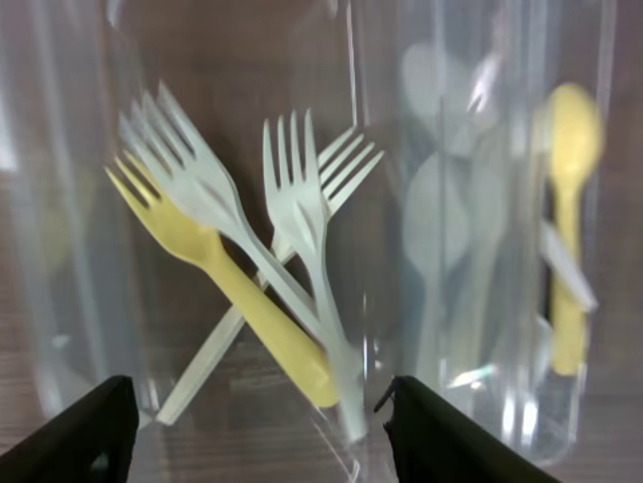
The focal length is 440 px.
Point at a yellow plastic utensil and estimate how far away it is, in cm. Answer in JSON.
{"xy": [190, 240], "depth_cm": 20.3}
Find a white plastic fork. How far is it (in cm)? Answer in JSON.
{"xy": [295, 195], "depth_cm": 21.1}
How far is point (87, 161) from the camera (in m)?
0.194
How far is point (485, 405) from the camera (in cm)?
25.5
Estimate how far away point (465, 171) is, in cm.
22.5
